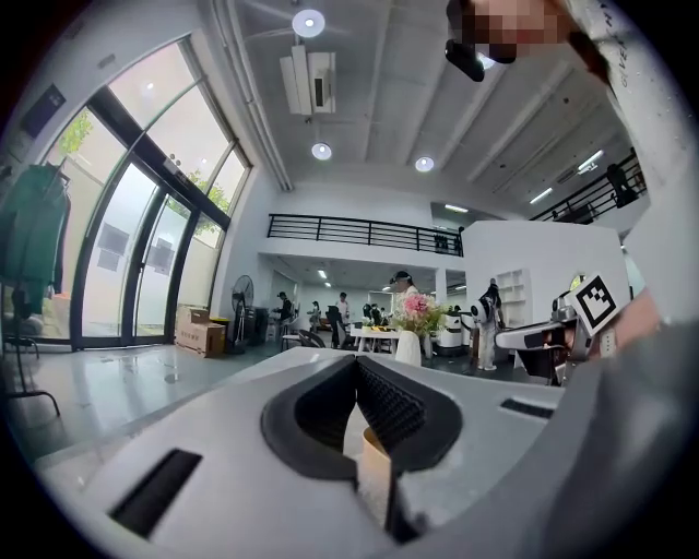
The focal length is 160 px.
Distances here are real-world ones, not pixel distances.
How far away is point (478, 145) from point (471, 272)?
13.519ft

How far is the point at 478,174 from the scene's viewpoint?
14.561 feet

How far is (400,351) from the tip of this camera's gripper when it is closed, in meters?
0.371

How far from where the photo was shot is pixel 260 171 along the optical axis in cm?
348.0

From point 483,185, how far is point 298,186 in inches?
271.54

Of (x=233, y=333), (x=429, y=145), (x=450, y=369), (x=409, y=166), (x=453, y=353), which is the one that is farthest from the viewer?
(x=409, y=166)

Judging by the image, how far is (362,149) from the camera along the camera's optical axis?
433.2 centimetres

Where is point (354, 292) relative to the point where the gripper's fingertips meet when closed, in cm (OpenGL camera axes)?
(9.8, -59.7, -655.8)

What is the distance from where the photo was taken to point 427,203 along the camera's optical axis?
16.080 feet

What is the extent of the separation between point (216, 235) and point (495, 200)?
30.041 ft

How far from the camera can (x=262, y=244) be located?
13.420 ft

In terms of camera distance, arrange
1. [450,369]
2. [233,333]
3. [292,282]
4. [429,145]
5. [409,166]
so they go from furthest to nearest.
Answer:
[292,282]
[409,166]
[429,145]
[233,333]
[450,369]

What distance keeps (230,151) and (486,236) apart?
6.194m

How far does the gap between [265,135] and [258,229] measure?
7.569 feet

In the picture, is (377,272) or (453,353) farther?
(377,272)

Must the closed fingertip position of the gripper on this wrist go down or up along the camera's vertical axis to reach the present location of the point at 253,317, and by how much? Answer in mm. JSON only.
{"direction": "down", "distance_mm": 769}

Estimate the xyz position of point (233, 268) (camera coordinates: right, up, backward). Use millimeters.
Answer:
(-2534, 173, -3083)

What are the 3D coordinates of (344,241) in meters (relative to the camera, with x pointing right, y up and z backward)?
(-0.194, 0.926, -4.376)

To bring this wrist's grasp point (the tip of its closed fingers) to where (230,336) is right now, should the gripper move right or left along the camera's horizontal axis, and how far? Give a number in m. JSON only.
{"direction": "left", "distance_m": 2.438}

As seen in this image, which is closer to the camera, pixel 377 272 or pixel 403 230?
pixel 403 230

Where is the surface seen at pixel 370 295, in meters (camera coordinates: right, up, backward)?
(0.799, -0.812, -6.874)

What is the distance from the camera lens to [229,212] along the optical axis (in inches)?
121.36

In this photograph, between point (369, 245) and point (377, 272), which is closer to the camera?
point (369, 245)

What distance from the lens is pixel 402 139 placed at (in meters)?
3.935

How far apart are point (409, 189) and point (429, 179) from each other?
1.039m

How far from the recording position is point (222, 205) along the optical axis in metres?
2.846

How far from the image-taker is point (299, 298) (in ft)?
20.356
